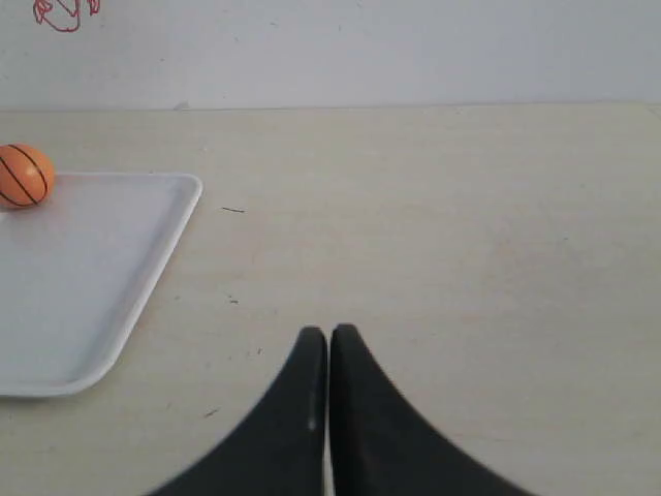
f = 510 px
From where this photo was taken, how far away is the tray at (123, 309)? [centimetres] Digits only.

33.8

In this picture, how far from the camera is the spot at pixel (271, 428)? [centimetres] Digits only.

7.5

Estimate the camera's range to the spot at pixel (568, 425). [centimetres] Digits only.

26.1

